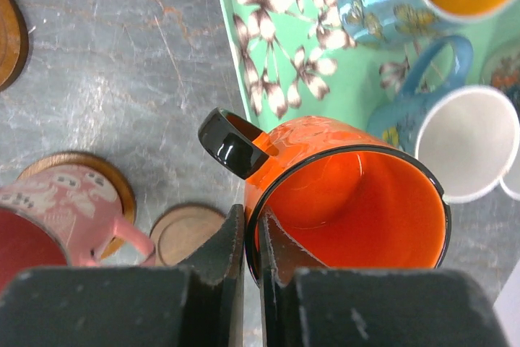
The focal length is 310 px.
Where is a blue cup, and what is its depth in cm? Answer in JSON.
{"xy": [451, 126], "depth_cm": 25.0}
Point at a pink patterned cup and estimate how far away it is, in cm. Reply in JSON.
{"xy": [47, 220], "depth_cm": 18.0}
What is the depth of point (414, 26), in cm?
20.8
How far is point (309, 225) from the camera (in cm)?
20.0
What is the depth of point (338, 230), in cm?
19.0
